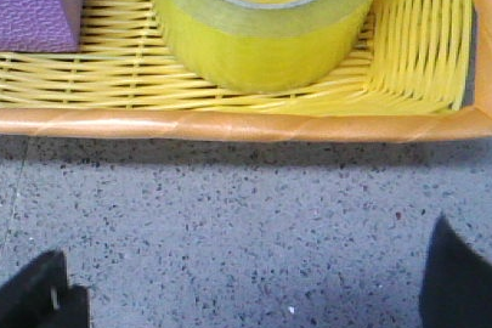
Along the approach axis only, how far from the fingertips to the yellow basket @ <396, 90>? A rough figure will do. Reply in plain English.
Only counting the approach direction, the yellow basket @ <396, 90> is forward of the fingertip plane by 6 inches.
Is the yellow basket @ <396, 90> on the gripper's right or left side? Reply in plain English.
Measured against the claw, the yellow basket @ <396, 90> lies right.
